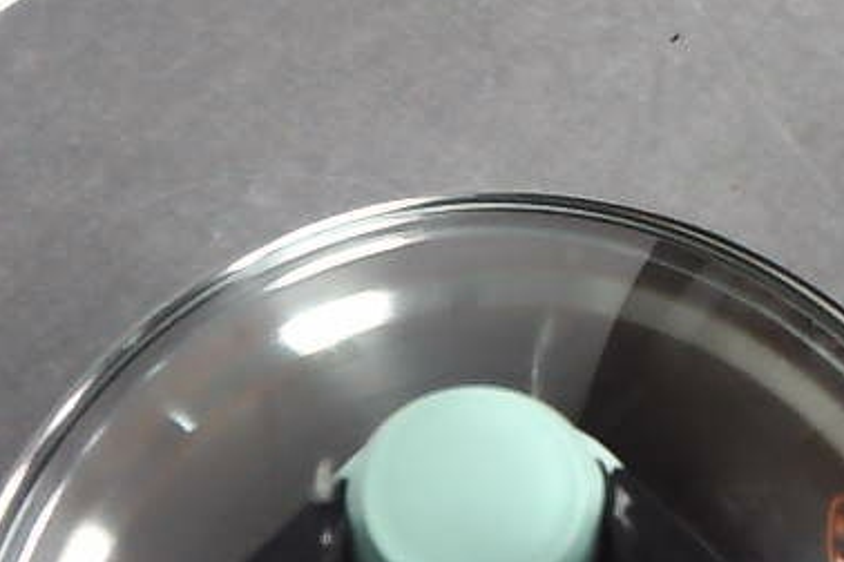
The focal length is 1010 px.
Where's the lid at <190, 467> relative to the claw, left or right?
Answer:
Confirmed: left.
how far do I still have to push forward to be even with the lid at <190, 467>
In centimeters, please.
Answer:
Something like 5.0 centimetres.
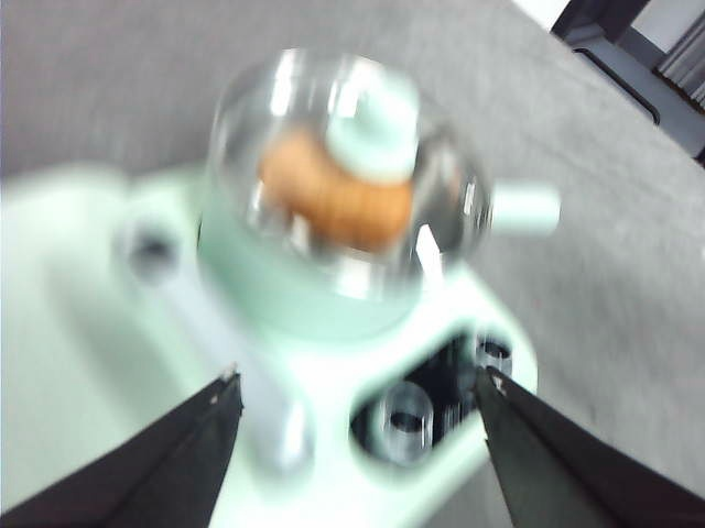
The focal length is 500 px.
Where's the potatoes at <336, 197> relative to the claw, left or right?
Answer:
Confirmed: left.
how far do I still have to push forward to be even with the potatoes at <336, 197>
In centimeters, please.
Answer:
Something like 15.5 centimetres.
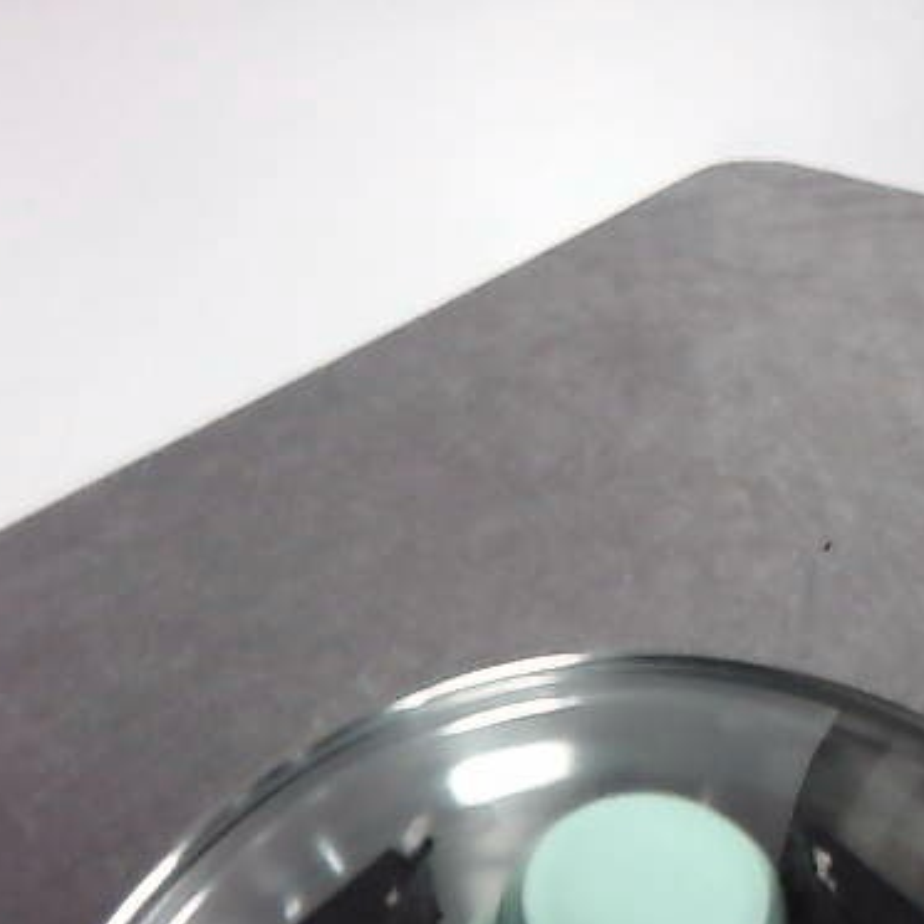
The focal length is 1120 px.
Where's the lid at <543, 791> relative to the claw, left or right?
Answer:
Confirmed: left.
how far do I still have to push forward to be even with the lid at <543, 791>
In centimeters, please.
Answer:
Something like 6.7 centimetres.
